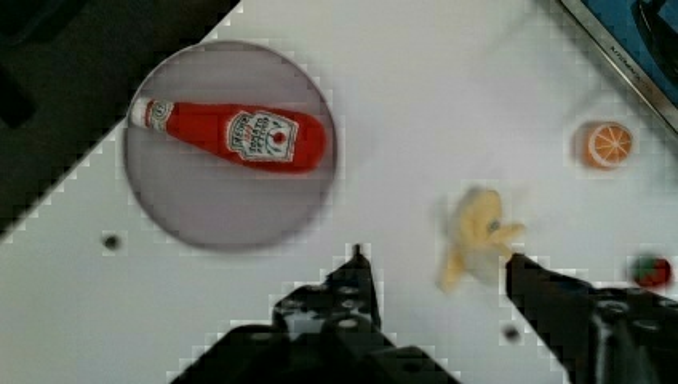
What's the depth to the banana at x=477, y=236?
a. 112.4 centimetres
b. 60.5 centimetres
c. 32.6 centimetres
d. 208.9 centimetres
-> b
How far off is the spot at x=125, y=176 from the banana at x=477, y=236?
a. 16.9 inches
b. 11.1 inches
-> a
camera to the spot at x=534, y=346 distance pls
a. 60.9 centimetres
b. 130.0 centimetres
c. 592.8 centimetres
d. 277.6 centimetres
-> a
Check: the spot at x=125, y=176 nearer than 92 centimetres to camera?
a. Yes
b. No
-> a
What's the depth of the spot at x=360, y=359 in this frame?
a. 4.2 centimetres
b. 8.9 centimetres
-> b
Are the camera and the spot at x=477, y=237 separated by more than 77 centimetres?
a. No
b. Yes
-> a
